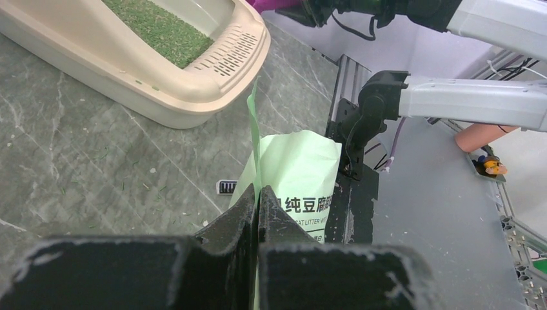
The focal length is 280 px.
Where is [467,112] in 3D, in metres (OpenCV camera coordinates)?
(0.282, -0.064, 0.400)

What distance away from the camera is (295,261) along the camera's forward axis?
0.033 meters

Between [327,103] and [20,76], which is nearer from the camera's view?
[20,76]

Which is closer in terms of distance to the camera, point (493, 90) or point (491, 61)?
point (493, 90)

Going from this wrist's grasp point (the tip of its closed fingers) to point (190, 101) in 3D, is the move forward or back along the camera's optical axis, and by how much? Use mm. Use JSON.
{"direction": "forward", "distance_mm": 177}

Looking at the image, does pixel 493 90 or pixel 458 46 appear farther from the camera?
pixel 458 46

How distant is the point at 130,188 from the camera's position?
0.329 meters

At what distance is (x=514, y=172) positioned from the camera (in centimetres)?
100.5

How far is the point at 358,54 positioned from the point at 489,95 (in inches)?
16.17

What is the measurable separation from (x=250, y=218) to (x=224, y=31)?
40.0 cm

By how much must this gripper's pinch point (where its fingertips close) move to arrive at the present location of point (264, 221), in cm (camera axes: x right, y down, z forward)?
(0.3, 0.4, -5.6)

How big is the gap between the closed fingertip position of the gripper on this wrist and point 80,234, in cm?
24.2

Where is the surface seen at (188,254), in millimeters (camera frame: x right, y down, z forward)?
(-10, 12, 34)

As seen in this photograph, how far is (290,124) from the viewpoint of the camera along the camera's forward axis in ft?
1.670

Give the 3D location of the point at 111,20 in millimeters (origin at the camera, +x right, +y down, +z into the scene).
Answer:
(-165, -139, 282)

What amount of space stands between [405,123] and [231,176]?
1.668ft

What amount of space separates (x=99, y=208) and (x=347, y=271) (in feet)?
1.112

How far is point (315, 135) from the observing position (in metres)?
0.216

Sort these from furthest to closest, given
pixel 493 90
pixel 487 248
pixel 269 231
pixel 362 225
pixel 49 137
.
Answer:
pixel 487 248, pixel 362 225, pixel 493 90, pixel 49 137, pixel 269 231

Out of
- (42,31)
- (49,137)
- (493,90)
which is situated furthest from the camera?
(493,90)

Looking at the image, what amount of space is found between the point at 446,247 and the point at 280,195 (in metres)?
0.475

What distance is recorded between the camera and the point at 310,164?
21.3cm

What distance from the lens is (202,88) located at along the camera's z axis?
32.6cm

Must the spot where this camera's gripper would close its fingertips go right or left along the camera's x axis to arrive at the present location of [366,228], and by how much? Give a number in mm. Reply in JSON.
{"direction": "right", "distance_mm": 159}

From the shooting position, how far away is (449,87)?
40.0 centimetres

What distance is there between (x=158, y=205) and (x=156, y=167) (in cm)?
5.1

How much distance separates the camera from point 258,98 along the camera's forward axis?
1.666 ft
